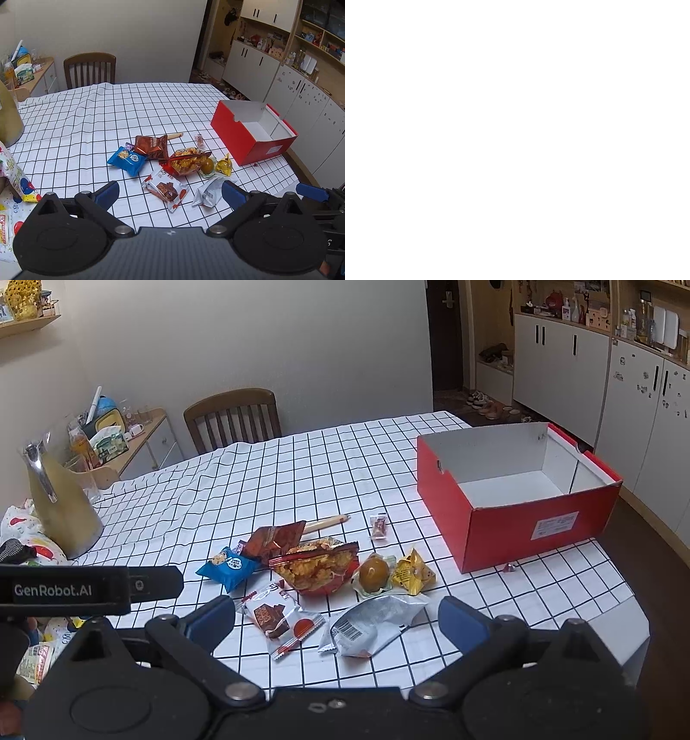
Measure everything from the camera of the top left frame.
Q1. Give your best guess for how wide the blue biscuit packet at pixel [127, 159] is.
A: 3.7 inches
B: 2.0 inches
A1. B

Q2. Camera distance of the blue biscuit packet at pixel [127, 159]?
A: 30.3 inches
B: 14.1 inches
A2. B

